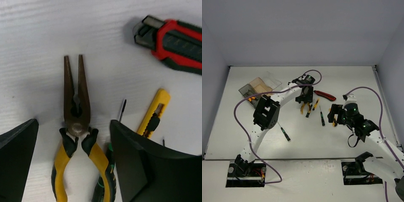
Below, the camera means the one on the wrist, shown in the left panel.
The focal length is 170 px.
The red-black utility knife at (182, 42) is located 104 mm from the end effector's fingertips.
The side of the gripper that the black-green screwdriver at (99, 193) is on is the right.
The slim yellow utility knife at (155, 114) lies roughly 76 mm from the fingertips.
